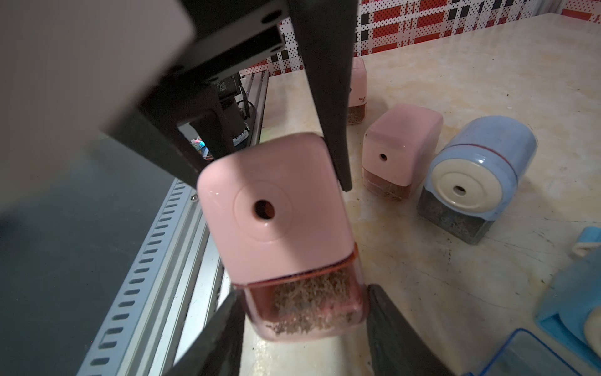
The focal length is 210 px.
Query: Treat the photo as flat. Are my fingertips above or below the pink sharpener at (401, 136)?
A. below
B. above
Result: A
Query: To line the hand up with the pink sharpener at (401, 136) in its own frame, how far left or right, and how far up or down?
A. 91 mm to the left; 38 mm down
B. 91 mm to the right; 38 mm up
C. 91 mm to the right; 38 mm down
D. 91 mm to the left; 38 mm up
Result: B
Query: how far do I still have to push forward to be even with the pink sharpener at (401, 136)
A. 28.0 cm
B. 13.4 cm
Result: B
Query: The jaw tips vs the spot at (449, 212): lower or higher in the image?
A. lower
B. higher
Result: A
